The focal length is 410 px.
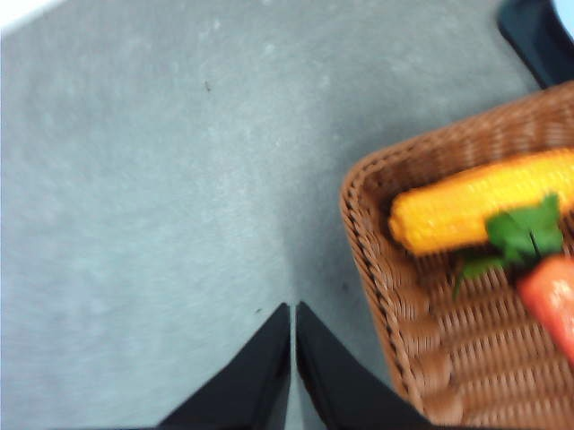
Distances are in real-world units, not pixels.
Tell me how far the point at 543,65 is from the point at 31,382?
0.529 m

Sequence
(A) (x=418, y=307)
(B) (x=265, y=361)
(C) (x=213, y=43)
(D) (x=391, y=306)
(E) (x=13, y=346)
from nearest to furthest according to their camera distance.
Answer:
(B) (x=265, y=361)
(D) (x=391, y=306)
(A) (x=418, y=307)
(E) (x=13, y=346)
(C) (x=213, y=43)

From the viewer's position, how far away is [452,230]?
26.3 cm

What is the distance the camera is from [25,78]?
1.825ft

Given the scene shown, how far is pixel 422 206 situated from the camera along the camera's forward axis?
267 mm

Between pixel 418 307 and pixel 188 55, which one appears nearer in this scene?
pixel 418 307

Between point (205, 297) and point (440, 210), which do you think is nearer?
point (440, 210)

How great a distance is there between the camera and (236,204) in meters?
0.384

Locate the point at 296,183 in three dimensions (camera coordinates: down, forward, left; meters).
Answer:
(-0.029, 0.373, 0.002)

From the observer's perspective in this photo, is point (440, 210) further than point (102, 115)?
No

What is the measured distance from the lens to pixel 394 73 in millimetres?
384

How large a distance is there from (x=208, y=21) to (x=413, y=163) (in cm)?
33.5

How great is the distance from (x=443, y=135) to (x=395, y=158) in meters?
0.035

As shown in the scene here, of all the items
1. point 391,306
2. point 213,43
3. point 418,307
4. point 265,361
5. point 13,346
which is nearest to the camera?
point 265,361

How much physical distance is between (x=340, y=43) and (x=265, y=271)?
24.4 cm

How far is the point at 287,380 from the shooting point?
0.349 feet

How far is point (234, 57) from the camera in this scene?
0.454 m

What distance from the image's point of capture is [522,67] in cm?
34.8

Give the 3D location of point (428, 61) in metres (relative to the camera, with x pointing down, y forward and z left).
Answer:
(-0.141, 0.378, -0.120)

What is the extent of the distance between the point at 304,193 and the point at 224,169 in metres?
0.090

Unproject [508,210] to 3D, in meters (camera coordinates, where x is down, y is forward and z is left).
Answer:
(-0.002, 0.252, -0.130)

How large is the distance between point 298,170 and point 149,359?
0.211 metres

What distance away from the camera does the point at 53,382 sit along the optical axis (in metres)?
0.370
